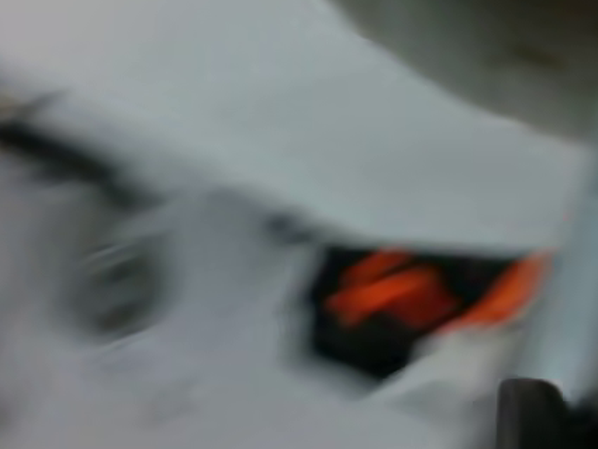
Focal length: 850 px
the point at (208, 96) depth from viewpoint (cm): 58
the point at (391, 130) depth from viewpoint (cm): 48
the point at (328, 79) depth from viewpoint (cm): 45
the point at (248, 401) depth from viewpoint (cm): 314
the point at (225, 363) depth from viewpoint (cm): 315
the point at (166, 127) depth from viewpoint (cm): 73
